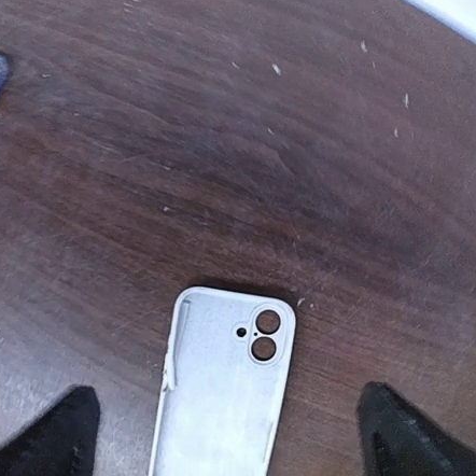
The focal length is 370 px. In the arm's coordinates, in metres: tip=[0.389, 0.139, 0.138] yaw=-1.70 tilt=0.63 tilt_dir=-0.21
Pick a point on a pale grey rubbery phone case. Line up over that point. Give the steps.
Pale grey rubbery phone case: at (222, 395)
Where the gripper would land: (217, 346)
Gap right in the picture ≈ 0.002 m
Gap up in the picture ≈ -0.034 m
Picture right, in the arm's axes = (cos(yaw), sin(yaw)) = (cos(-1.70), sin(-1.70)) = (-0.129, -0.992)
Picture up, in the arm's axes = (-sin(yaw), cos(yaw)) = (0.992, -0.129)
Move = gap right × picture right + gap up × picture up = 0.002 × (-0.129, -0.992) + (-0.034) × (0.992, -0.129) = (-0.034, 0.002) m
New position = tip + move = (0.389, 0.139) + (-0.034, 0.002) = (0.355, 0.141) m
Length of the move = √((-0.034)² + 0.002²) = 0.034 m
Lined up already (within 0.02 m)? 0.034 ≥ 0.02, so no
